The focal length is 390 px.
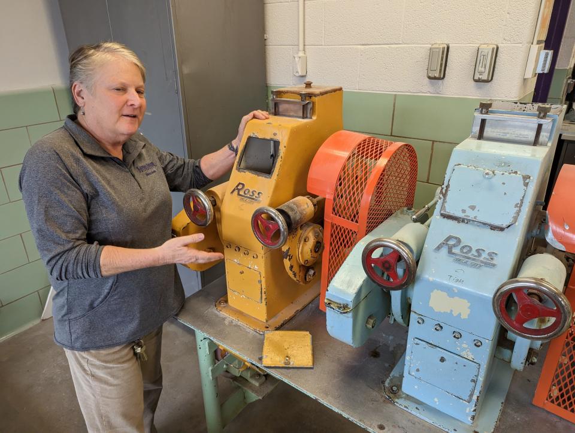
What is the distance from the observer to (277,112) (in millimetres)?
1314

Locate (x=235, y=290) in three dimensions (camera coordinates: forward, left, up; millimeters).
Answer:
(1358, 182, -260)

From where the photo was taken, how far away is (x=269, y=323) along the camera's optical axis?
1322 mm

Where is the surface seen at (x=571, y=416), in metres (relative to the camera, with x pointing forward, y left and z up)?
(0.98, -0.72, -0.51)

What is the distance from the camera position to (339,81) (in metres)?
2.04

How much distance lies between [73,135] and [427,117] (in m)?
1.47

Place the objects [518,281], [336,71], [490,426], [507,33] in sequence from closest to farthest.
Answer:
[518,281] → [490,426] → [507,33] → [336,71]

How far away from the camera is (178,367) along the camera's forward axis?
2.29 metres

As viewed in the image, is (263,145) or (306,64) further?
(306,64)

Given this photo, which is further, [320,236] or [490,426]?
[320,236]

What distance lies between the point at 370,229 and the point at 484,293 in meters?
0.41

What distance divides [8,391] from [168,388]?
2.86 feet

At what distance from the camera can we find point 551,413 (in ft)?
3.34

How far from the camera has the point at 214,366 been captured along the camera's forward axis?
148cm

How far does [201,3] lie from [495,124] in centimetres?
145

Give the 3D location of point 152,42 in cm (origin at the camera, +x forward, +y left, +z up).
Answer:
(183, 64, 82)

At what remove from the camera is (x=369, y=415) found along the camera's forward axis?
1.02 m

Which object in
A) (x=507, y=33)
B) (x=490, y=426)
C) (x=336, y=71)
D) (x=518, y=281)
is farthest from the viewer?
(x=336, y=71)

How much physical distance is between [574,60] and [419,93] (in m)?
2.66

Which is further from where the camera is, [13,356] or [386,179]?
[13,356]

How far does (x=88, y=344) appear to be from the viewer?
1232mm

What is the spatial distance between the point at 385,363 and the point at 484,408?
0.28m

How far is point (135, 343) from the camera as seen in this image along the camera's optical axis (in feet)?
4.42
